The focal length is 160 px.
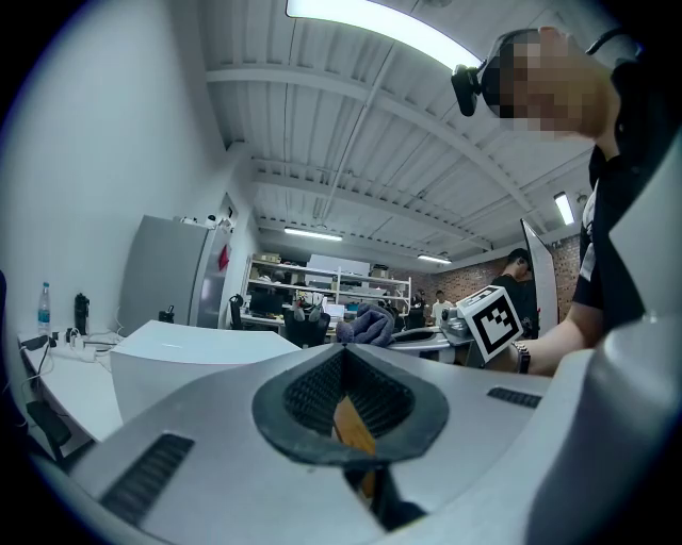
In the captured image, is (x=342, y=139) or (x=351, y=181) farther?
(x=351, y=181)

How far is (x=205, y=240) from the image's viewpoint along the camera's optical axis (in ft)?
2.48

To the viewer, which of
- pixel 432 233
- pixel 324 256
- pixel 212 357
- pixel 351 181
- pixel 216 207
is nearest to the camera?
pixel 212 357

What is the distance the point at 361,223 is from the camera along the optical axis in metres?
3.40

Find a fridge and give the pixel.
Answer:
(165, 277)

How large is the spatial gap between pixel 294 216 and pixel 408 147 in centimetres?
259.4

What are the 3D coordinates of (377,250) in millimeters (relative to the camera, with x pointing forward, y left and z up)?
(4374, -994, 443)

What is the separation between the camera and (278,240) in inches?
149.53

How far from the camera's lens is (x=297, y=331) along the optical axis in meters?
1.67

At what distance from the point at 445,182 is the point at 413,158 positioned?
0.67 meters

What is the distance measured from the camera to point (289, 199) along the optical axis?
2774 millimetres

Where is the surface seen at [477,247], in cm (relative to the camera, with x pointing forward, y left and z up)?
(351.2, -360.4, 50.8)

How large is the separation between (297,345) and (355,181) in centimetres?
233.2

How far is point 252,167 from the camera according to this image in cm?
188.7

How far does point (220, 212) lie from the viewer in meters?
1.39

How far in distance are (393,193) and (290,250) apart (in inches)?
113.21

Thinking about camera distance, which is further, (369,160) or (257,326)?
(257,326)

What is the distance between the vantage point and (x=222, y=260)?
3.145 ft
